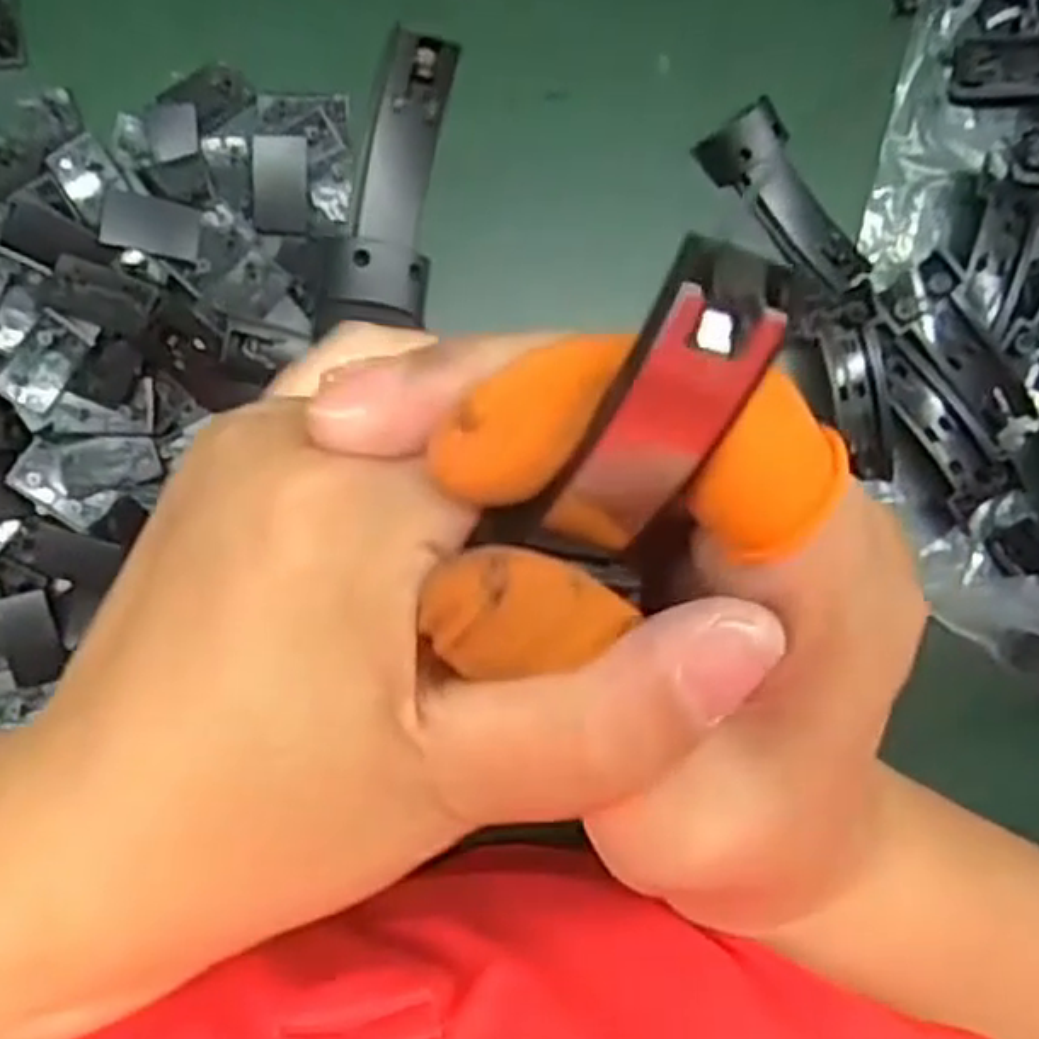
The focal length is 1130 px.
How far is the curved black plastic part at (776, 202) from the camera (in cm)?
33.7
